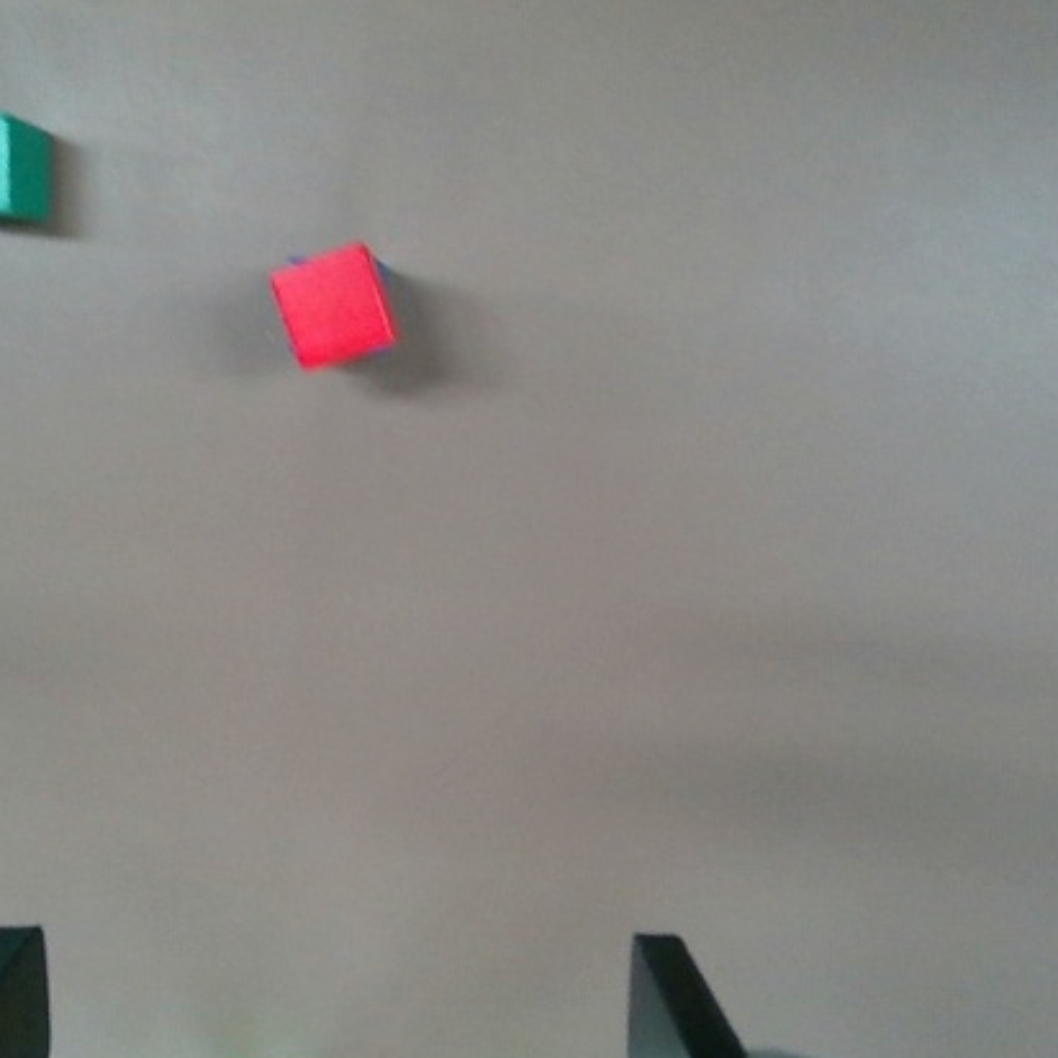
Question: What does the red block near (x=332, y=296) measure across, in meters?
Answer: ~0.053m

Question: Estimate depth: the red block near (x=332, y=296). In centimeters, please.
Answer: ~49.2cm

